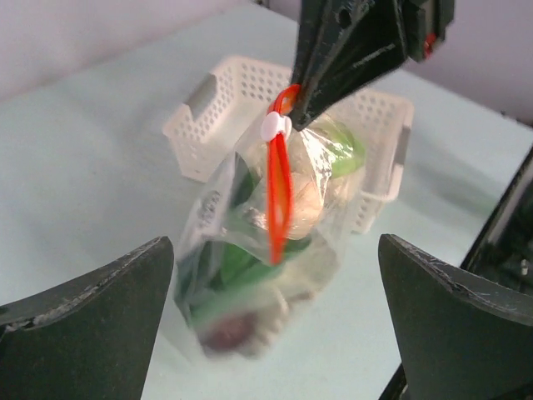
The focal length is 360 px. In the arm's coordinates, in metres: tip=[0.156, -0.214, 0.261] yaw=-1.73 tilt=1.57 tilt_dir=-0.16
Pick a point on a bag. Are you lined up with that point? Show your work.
Bag: pixel (230, 233)
Where the gripper would land if lowered vertically: (260, 390)
Offset right in the image ≈ -0.022 m
Offset up in the image ≈ 0.027 m
Image right, in the arm's axes = (cos(yaw), sin(yaw)) = (cos(-1.73), sin(-1.73)) = (-0.159, -0.987)
Image up, in the arm's axes = (-sin(yaw), cos(yaw)) = (0.987, -0.159)
Move = offset right × image right + offset up × image up = -0.022 × (-0.159, -0.987) + 0.027 × (0.987, -0.159) = (0.030, 0.017) m
Goal = tip + move = (0.156, -0.214) + (0.030, 0.017) = (0.186, -0.197) m
Distance to move = √(0.030² + 0.017²) = 0.034 m
Lined up (within 0.02 m)? 0.034 ≥ 0.02, so no
